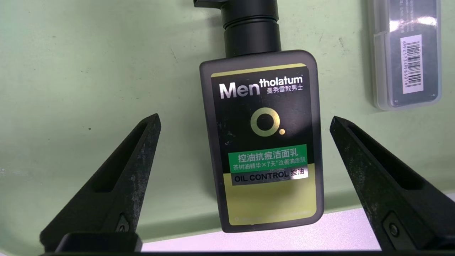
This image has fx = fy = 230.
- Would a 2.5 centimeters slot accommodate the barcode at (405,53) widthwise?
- Yes
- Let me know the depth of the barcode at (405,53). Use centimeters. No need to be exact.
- About 14 centimeters from the camera.
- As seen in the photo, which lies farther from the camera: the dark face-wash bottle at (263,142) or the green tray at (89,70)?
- That's the green tray.
